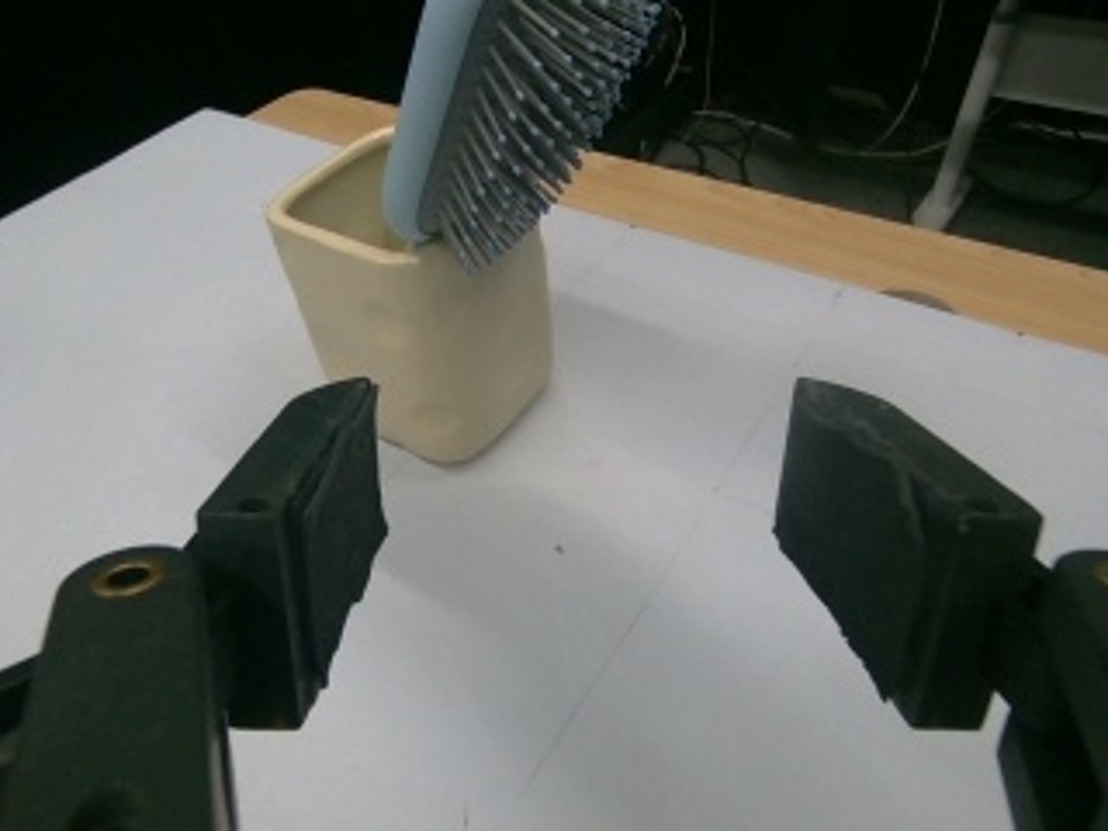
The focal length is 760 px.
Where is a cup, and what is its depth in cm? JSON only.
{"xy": [420, 327], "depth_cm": 25.8}
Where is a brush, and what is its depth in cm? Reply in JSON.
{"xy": [517, 105], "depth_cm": 19.1}
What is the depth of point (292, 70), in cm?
146.9
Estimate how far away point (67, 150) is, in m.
1.11
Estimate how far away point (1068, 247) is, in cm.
143.3
